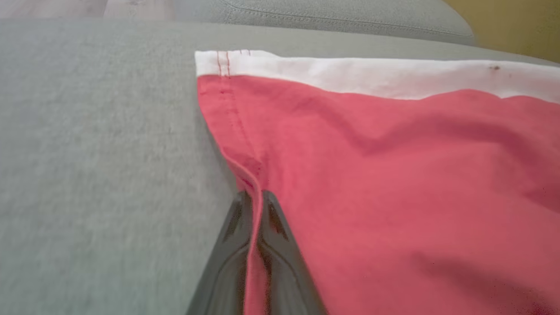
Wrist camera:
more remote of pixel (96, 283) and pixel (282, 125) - Pixel (282, 125).
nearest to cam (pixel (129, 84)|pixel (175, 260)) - Pixel (175, 260).
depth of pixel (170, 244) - 9.3 centimeters.
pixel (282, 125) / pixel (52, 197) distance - 10.4 centimeters.
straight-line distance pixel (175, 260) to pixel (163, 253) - 0.5 centimeters.
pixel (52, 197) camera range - 9.4 centimeters.
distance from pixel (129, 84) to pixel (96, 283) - 11.3 centimeters.
